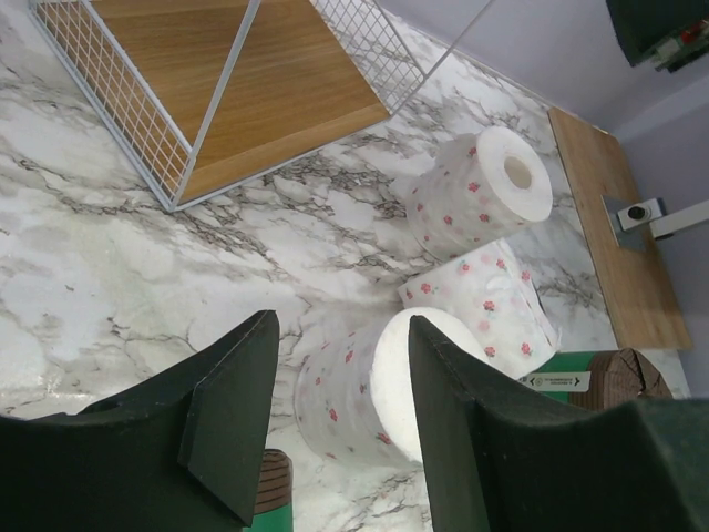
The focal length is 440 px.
Of the spot at pixel (115,164) and the spot at pixel (658,190), the one farther from the camera is the spot at pixel (658,190).
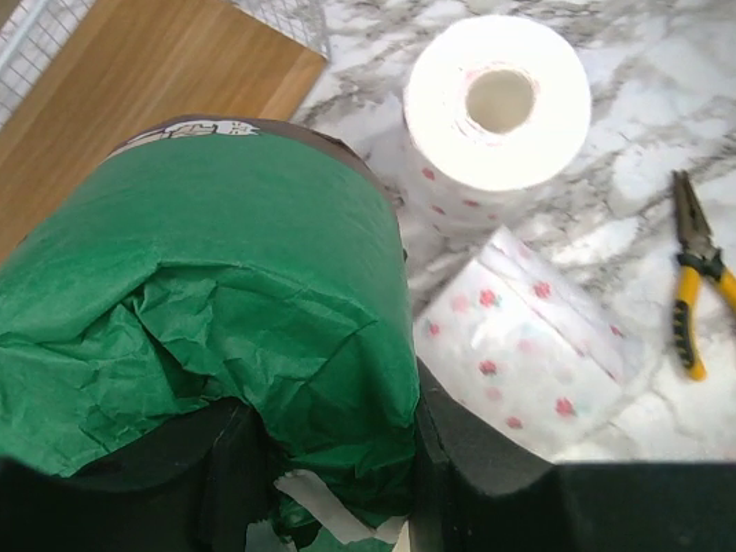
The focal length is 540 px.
Of the spot at pixel (160,472) and the spot at pixel (127,226), the one farther from the camera is the spot at pixel (127,226).
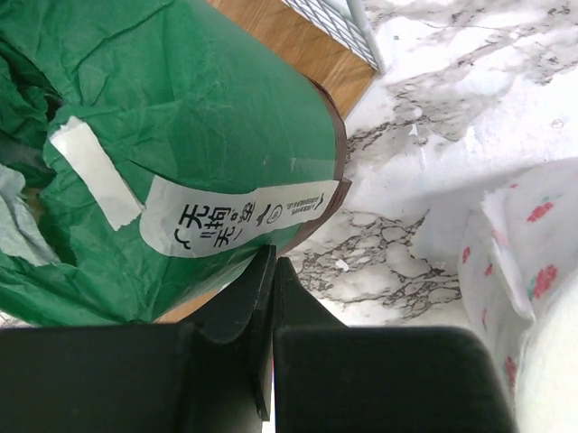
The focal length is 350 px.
Of the spot at pixel (176,272) and the spot at pixel (426,38), the one farther from the camera is the spot at pixel (426,38).
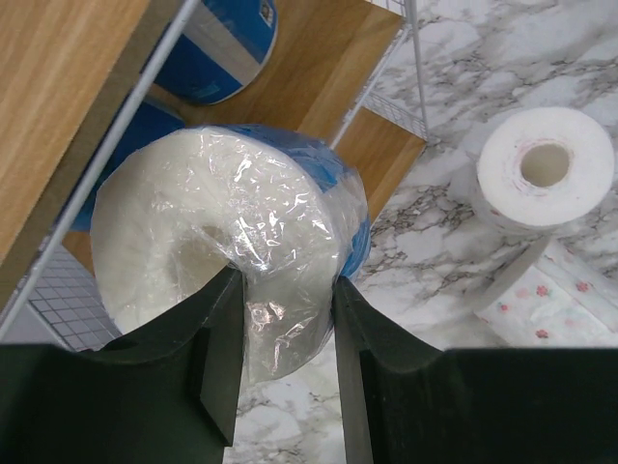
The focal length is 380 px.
Of the spot at pixel (373,145) and the spot at pixel (364,33), the one farther from the camera is the spot at pixel (373,145).
